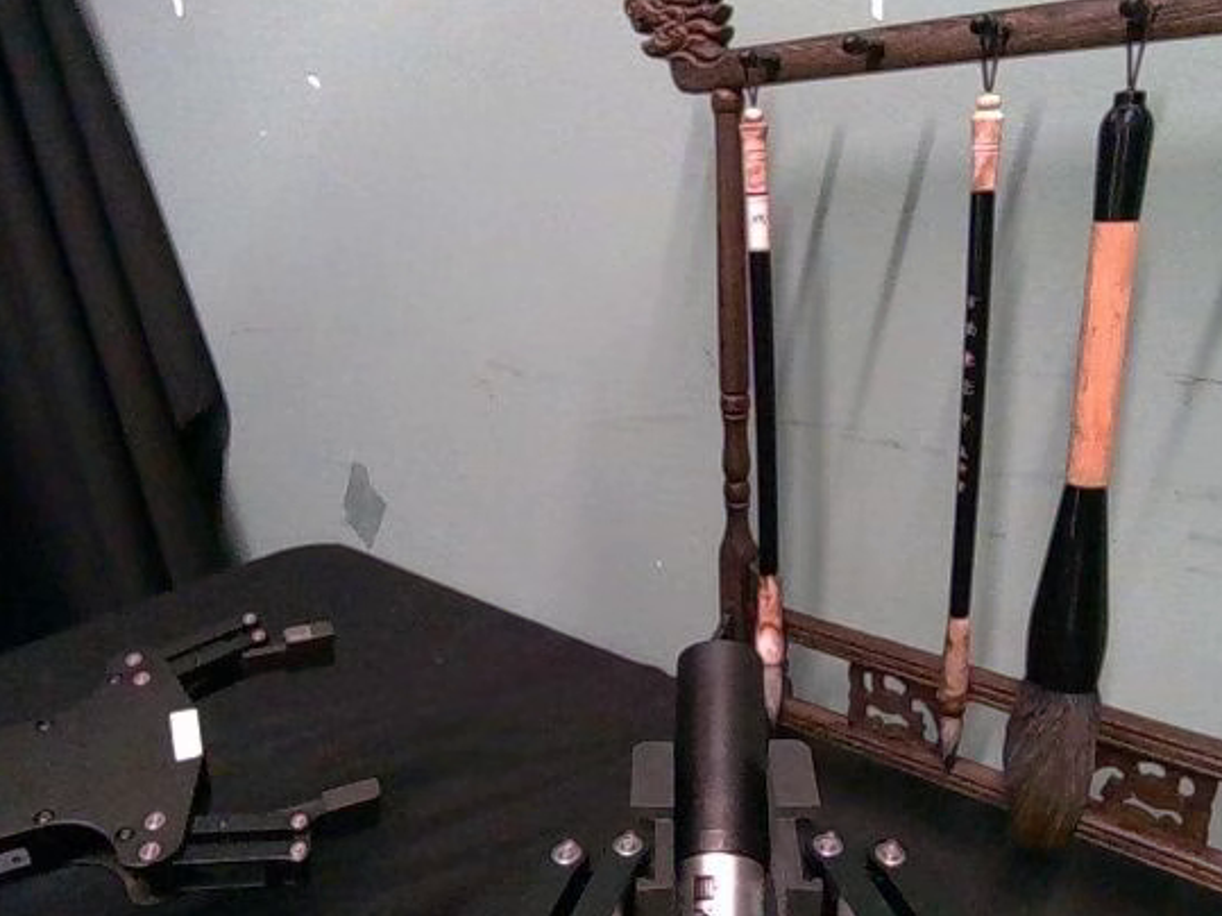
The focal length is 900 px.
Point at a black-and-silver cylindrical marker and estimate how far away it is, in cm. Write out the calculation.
Position in the image: (722, 733)
Edges: (676, 795), (767, 795)
Size in pixels = 767 - 676 = 91 px
Physical size: about 1.5 cm
Distance from the camera = focal length * physical size / size in pixels = 900 * 1.5 / 91 = 14.8 cm
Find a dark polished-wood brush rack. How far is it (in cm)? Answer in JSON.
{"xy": [1161, 769], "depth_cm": 31.7}
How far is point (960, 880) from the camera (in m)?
0.387
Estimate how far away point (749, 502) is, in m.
0.396
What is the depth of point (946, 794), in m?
0.438
